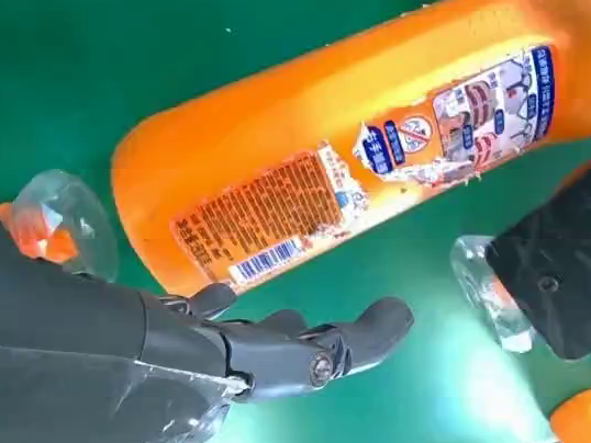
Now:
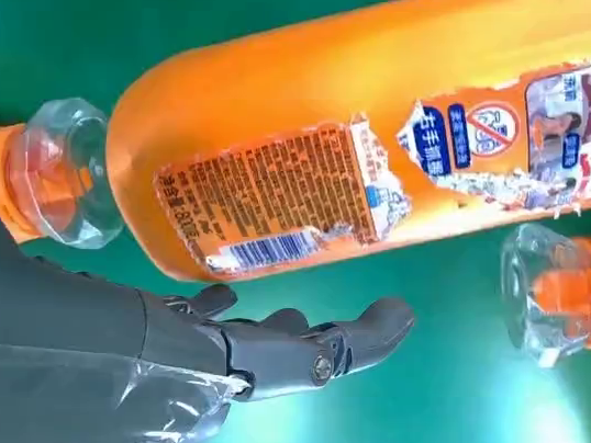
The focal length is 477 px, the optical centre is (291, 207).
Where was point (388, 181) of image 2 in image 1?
[350, 185]
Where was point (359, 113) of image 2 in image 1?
[323, 140]
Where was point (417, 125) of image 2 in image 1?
[365, 141]
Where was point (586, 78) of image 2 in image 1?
[467, 87]
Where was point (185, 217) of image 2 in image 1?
[199, 250]
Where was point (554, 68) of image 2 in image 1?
[447, 84]
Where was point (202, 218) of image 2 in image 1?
[214, 247]
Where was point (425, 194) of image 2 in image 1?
[378, 189]
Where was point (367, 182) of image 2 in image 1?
[336, 189]
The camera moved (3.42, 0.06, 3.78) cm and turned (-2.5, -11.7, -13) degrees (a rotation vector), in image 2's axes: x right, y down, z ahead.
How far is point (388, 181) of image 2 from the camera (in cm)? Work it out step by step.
Same point in image 1: (350, 185)
Lens distortion: small
Corrected for the turn = (350, 185) rotated by (2.5, 11.7, 13) degrees = (458, 189)
Disparity in x = 458 - 388 = 70 px
Pixels from centre = 458 - 291 = 167 px
Depth = (focal length * move right - pixels from centre * move ahead) / disparity = (477 * 3.42 - 167 * 3.78) / 70 = (1631.34 - 631.26) / 70 = 1000.08 / 70 = 14.3 cm
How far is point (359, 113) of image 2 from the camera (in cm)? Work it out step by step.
Same point in image 1: (323, 140)
Lens distortion: small
Corrected for the turn = (323, 140) rotated by (2.5, 11.7, 13) degrees = (441, 136)
Disparity in x = 441 - 359 = 82 px
Pixels from centre = 441 - 291 = 150 px
Depth = (focal length * move right - pixels from centre * move ahead) / disparity = (477 * 3.42 - 150 * 3.78) / 82 = (1631.34 - 567) / 82 = 1064.34 / 82 = 13.0 cm
